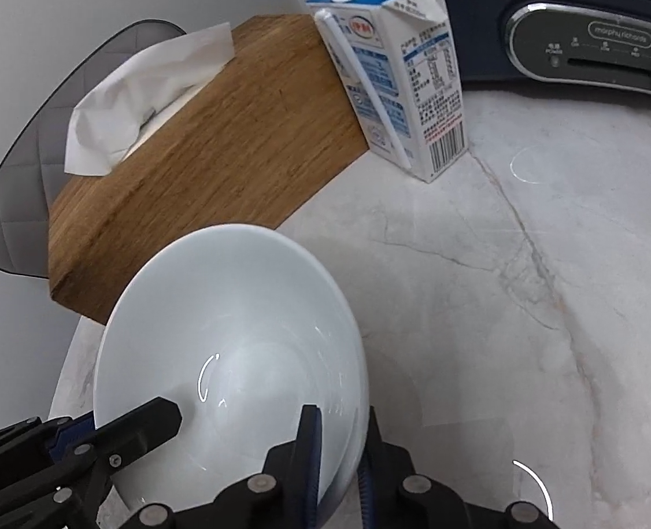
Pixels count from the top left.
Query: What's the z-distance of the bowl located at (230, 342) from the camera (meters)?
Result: approx. 0.158m
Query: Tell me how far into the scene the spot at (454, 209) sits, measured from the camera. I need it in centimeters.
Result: approx. 18.9cm
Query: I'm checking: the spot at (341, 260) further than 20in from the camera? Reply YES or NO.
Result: NO
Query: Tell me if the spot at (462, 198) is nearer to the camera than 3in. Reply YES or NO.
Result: NO
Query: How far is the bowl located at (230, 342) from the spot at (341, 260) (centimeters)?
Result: approx. 7.9cm
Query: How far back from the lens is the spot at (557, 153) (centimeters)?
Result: approx. 18.0cm
